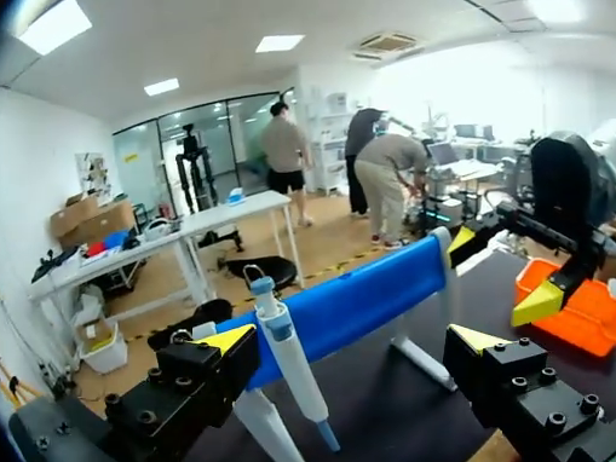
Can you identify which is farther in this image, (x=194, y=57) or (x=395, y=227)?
(x=194, y=57)

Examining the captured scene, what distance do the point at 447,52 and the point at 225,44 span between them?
348.2 cm

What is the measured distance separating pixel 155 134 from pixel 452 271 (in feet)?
19.474

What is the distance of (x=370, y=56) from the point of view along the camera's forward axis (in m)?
3.755

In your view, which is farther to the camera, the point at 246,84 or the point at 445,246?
the point at 246,84

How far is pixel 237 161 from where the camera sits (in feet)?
18.023

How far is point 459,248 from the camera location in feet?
0.669

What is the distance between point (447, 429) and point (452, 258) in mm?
291

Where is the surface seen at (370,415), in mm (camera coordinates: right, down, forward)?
(88, 297, 326)

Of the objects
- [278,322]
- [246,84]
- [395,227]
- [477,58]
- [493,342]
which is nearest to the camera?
[493,342]

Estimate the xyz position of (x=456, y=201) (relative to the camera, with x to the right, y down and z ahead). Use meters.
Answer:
(1.592, -0.331, 2.431)

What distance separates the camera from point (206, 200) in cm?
288.3

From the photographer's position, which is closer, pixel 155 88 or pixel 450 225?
pixel 450 225

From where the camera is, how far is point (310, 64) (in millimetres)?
4111

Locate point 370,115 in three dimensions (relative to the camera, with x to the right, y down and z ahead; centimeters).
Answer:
(64.2, -125.4, 251.6)

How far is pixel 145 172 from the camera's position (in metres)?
4.668

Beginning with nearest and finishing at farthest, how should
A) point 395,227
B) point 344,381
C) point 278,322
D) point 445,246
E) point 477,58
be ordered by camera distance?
point 278,322
point 445,246
point 344,381
point 395,227
point 477,58

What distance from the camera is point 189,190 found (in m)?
2.842

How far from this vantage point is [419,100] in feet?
15.717

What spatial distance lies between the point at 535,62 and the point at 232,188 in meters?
6.777

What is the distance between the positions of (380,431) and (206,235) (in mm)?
3032

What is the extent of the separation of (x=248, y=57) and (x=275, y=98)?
2.127 m

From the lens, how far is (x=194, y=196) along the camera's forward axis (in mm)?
2898
